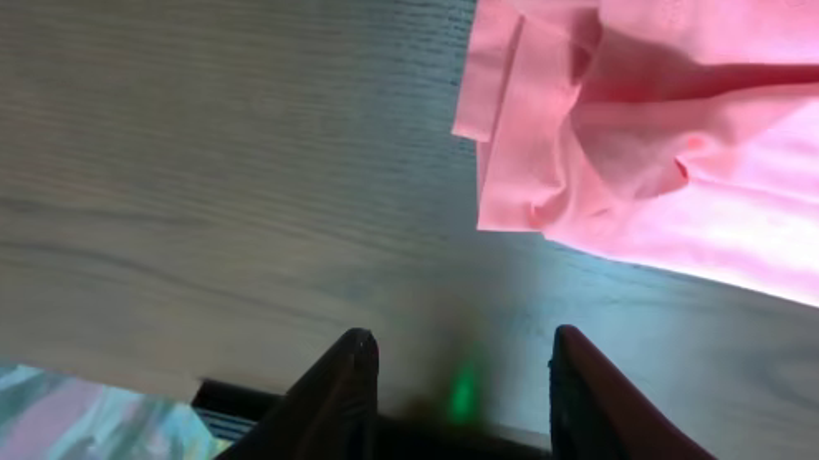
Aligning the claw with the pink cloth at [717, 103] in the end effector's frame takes 7.6 centimetres to the right and 2.1 centimetres up.
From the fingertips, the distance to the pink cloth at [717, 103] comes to 10.8 centimetres.
